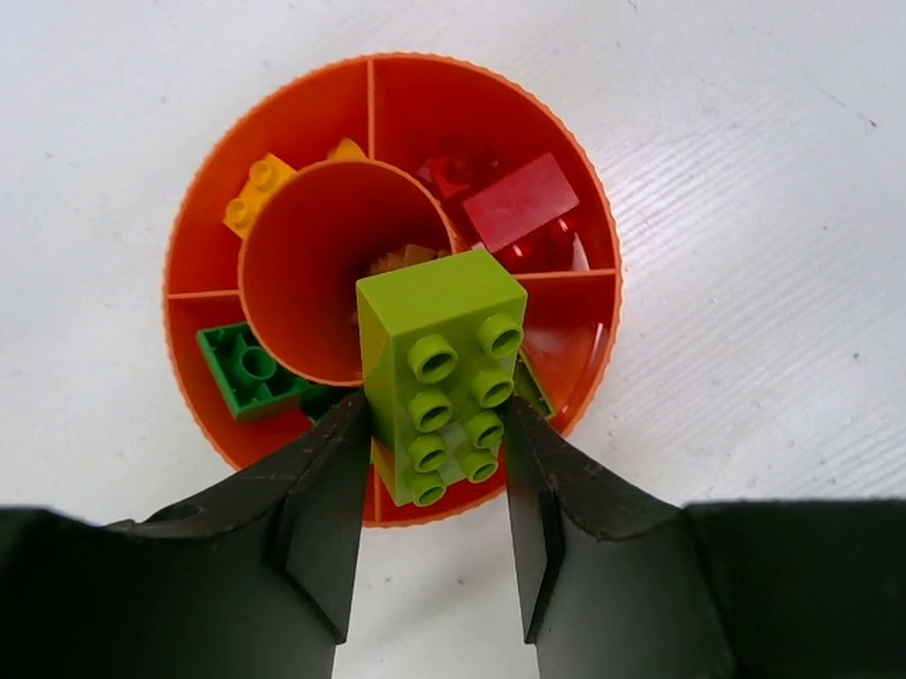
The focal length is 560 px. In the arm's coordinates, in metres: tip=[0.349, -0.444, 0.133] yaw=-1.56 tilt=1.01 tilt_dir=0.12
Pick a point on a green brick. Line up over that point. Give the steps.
Green brick: at (442, 318)
Going straight down, the gripper lands at: (435, 407)
Offset right in the picture ≈ 0.011 m
Offset up in the picture ≈ 0.016 m
Picture right, in the arm's axes = (cos(yaw), sin(yaw)) = (cos(-1.56), sin(-1.56)) = (0.011, -1.000)
Picture up, in the arm's axes = (-sin(yaw), cos(yaw)) = (1.000, 0.011)
Move = offset right × picture right + offset up × picture up = 0.011 × (0.011, -1.000) + 0.016 × (1.000, 0.011) = (0.016, -0.011) m
Goal = tip + move = (0.349, -0.444) + (0.016, -0.011) = (0.365, -0.455) m
Length of the move = √(0.016² + (-0.011)²) = 0.019 m
Lined up already (within 0.02 m)? 0.019 < 0.02, so yes
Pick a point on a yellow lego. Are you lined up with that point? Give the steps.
Yellow lego: at (269, 173)
Going straight down, the gripper lands at: (435, 407)
Offset right in the picture ≈ -0.065 m
Offset up in the picture ≈ 0.083 m
Picture right, in the arm's axes = (cos(yaw), sin(yaw)) = (cos(-1.56), sin(-1.56)) = (0.011, -1.000)
Picture up, in the arm's axes = (-sin(yaw), cos(yaw)) = (1.000, 0.011)
Move = offset right × picture right + offset up × picture up = -0.065 × (0.011, -1.000) + 0.083 × (1.000, 0.011) = (0.082, 0.066) m
Goal = tip + move = (0.349, -0.444) + (0.082, 0.066) = (0.431, -0.378) m
Length of the move = √(0.082² + 0.066²) = 0.105 m
Lined up (within 0.02 m)? 0.105 ≥ 0.02, so no
